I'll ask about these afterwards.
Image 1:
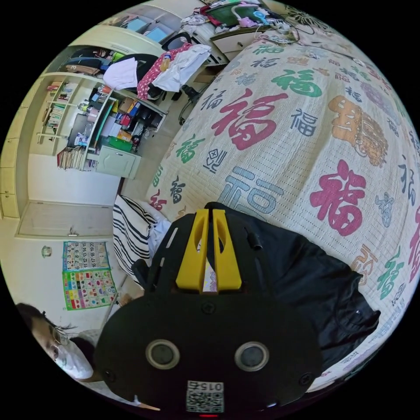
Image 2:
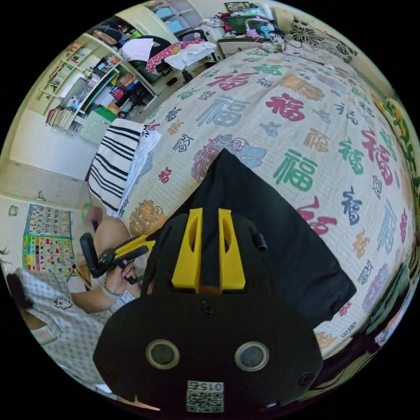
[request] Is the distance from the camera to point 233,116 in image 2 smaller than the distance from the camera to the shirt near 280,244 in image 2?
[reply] nope
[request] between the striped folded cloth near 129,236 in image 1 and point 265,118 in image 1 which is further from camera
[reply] the striped folded cloth near 129,236 in image 1
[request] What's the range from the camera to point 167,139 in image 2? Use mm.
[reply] about 375 mm
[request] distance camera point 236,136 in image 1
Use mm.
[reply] about 268 mm
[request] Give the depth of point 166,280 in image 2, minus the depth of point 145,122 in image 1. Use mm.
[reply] -1353 mm
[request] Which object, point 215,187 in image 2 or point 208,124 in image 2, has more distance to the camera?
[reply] point 208,124 in image 2
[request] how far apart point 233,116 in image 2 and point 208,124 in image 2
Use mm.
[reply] about 80 mm
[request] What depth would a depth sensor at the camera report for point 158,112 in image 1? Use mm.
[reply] about 1388 mm
